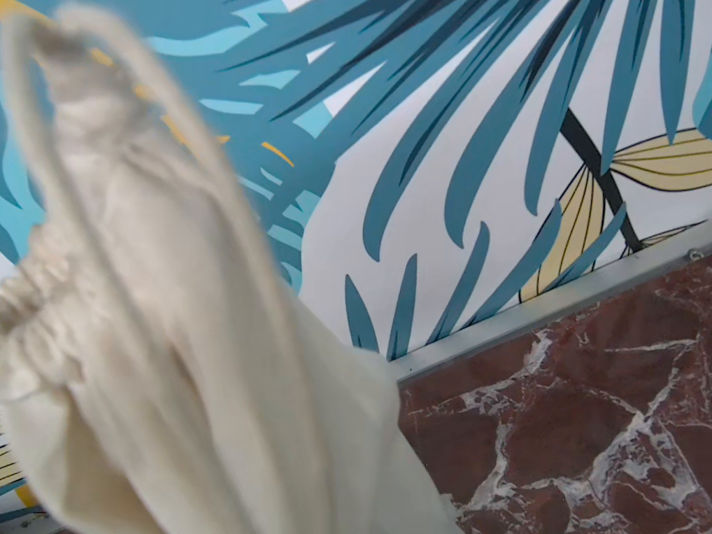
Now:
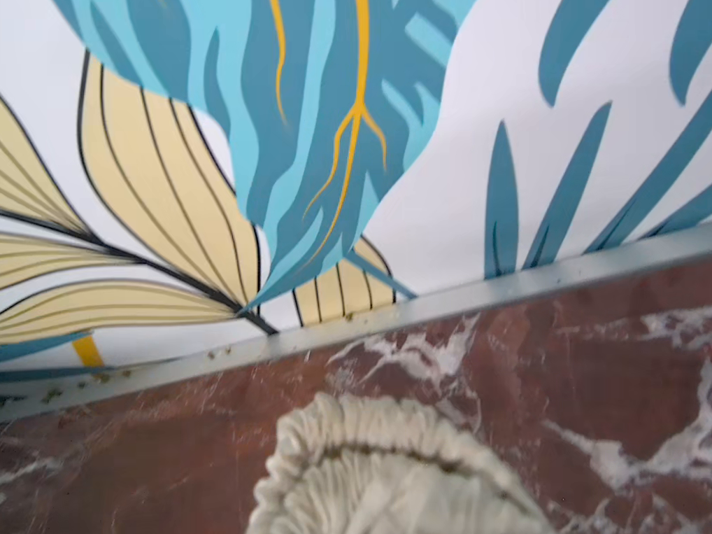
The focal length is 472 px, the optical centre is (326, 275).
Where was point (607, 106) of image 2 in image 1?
[414, 256]
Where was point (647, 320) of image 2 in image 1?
[464, 397]
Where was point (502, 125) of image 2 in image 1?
[348, 277]
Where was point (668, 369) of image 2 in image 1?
[478, 432]
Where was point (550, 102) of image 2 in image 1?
[376, 260]
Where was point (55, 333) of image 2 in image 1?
out of view
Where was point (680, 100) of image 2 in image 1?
[460, 246]
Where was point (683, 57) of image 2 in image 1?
[453, 224]
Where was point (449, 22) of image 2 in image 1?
[297, 225]
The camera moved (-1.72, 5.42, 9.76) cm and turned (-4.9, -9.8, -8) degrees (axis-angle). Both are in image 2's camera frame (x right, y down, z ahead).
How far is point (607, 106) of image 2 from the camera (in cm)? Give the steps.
In image 1: (414, 256)
Lens distortion: small, but non-square pixels can throw off triangulation
Depth by eye ≈ 25.5 cm
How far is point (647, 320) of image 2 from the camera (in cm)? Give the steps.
In image 1: (464, 397)
Lens distortion: small, but non-square pixels can throw off triangulation
Depth by eye ≈ 26.2 cm
